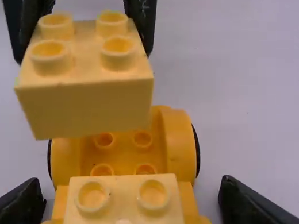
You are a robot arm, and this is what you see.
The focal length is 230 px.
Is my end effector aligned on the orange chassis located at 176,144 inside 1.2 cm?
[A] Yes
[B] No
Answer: [B] No
